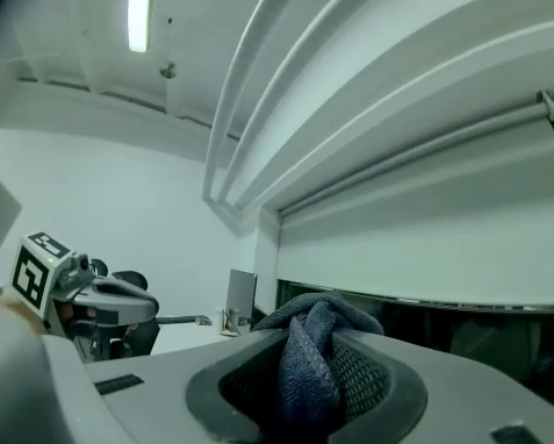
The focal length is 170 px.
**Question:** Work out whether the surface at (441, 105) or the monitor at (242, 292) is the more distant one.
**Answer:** The more distant is the monitor at (242, 292).

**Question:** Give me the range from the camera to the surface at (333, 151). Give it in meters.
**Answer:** Depth: 0.778 meters.

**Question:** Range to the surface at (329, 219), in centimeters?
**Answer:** 103.2 centimeters, roughly.

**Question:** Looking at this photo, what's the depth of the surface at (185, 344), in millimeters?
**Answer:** Its depth is about 860 millimeters.

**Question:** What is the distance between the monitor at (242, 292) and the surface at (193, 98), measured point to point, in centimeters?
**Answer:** 255.0 centimeters or so.

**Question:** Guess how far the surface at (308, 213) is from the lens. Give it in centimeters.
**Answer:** Around 126.3 centimeters.

